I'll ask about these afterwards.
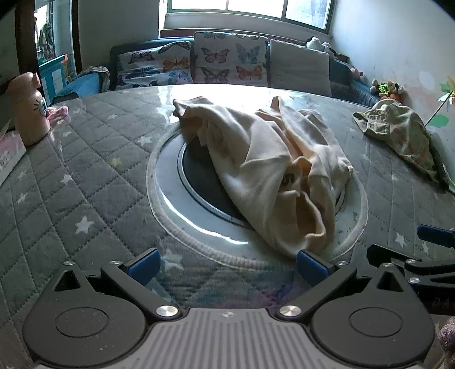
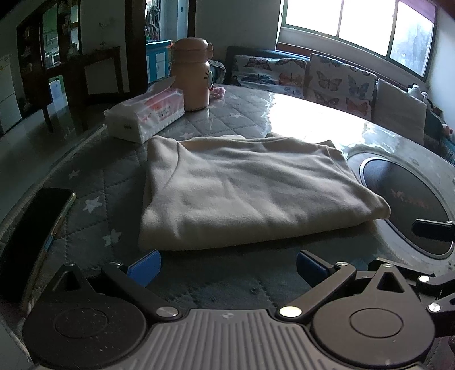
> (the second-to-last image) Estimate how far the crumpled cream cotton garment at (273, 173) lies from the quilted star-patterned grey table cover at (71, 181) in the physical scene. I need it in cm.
25.9
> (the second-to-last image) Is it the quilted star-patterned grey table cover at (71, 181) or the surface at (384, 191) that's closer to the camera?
quilted star-patterned grey table cover at (71, 181)
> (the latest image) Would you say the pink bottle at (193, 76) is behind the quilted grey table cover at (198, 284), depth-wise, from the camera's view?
yes
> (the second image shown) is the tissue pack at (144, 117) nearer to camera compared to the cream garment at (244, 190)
no
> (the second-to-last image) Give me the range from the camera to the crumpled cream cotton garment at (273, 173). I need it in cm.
21.4
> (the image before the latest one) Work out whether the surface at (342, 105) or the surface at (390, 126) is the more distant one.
surface at (342, 105)
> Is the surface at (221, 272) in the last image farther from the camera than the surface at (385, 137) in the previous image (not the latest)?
no
